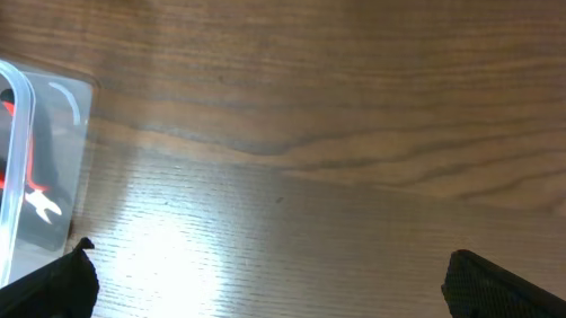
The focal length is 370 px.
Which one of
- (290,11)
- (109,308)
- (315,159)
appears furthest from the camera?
(109,308)

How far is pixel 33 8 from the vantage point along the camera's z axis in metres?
0.273

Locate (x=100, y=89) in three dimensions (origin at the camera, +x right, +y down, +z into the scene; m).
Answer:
(-0.146, -0.056, 0.285)

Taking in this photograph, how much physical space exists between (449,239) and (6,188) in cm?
31.6

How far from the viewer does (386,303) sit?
0.319 metres

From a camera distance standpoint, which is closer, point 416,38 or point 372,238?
point 416,38

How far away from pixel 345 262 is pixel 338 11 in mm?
201

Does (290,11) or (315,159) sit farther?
(315,159)

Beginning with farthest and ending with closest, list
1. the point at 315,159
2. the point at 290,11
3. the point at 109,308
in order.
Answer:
the point at 109,308, the point at 315,159, the point at 290,11

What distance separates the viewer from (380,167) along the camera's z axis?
29.7cm

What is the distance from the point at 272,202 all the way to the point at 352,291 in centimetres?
10.3

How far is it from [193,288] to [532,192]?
290 mm

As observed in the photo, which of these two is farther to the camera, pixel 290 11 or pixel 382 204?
pixel 382 204

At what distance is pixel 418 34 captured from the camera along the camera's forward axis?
278mm

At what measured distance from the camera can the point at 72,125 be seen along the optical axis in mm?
290

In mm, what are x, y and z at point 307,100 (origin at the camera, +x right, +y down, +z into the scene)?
(19, -46, 287)

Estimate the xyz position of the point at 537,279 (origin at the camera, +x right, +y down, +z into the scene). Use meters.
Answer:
(0.210, 0.099, 0.314)

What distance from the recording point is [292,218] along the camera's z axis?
30.5 cm

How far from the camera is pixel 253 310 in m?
0.320

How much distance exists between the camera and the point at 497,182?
0.979 feet

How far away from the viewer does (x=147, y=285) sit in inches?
12.46

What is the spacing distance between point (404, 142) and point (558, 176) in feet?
0.412

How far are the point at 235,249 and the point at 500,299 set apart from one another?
0.836 feet
